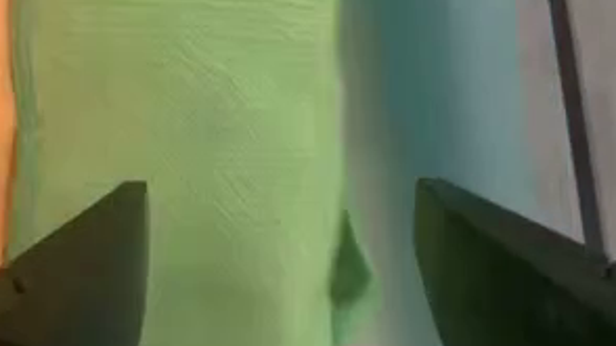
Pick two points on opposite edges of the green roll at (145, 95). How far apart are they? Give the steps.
Real size: about 7.3 cm
Endpoints: (17, 100), (339, 90)
Size in the image = sqrt((339 - 17)^2 + (100 - 90)^2) = 322 px
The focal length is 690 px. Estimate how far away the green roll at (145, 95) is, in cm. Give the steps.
Distance = focal length * real size / size in the image = 690 * 7.3 / 322 = 15.6 cm
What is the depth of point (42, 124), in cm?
14.5
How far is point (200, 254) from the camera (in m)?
0.144
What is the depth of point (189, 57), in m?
0.146
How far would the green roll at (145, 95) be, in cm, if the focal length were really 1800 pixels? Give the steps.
Distance = focal length * real size / size in the image = 1800 * 7.3 / 322 = 40.8 cm
